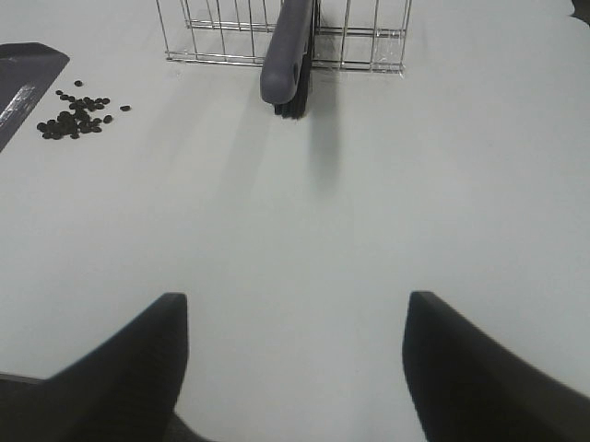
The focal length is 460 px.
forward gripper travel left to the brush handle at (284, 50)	276 mm
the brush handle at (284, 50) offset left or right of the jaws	3 mm left
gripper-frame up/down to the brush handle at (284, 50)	57 mm up
